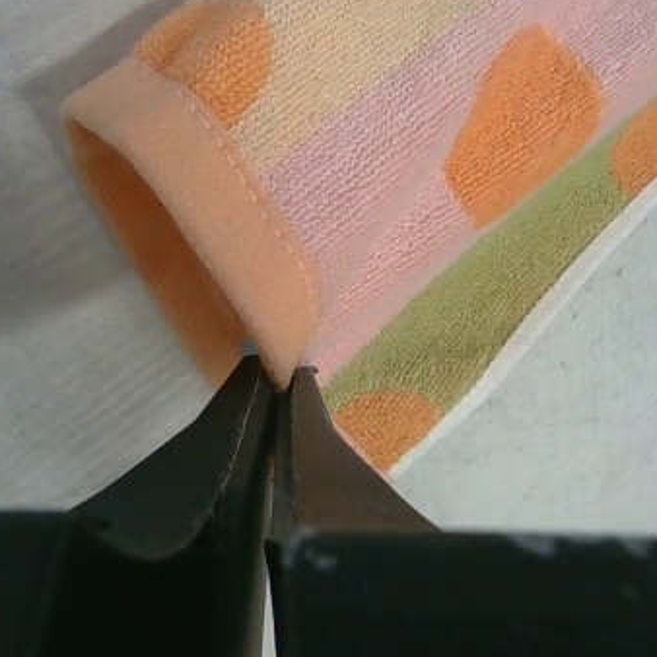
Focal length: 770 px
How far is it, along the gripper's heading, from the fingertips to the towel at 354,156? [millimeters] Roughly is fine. 41
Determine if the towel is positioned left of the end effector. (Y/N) N
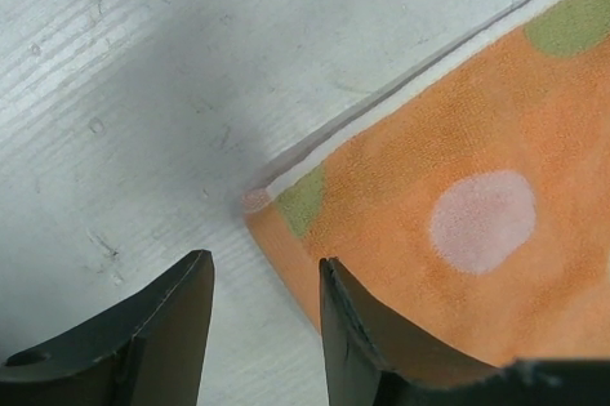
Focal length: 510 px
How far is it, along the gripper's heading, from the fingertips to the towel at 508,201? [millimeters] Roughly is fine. 55
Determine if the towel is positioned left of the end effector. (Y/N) N
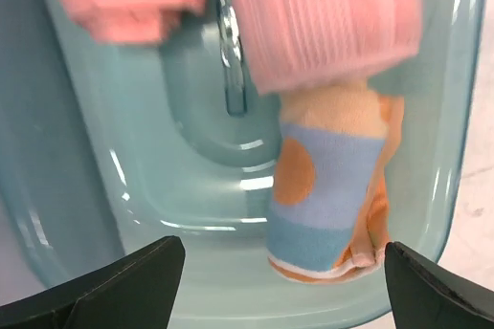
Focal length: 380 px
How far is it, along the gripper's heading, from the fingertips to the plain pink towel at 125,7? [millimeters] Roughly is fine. 102
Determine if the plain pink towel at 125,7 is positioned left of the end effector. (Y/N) Y
